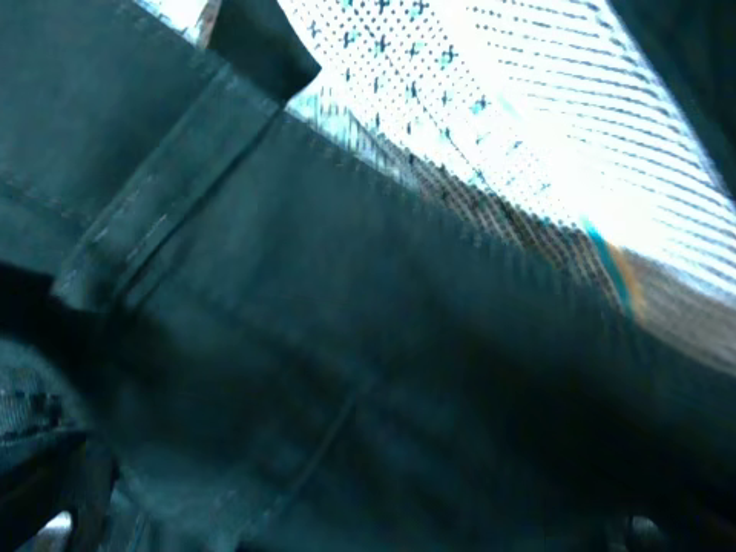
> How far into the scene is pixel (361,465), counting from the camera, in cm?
It's roughly 11.4cm from the lens.
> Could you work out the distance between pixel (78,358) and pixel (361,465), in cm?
I get 7.3cm.
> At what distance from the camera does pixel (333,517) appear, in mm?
117mm.
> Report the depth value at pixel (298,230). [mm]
The camera is 106mm from pixel (298,230).
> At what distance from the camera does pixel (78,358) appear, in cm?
I'd estimate 11.9cm.
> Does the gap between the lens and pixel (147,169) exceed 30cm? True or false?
False.
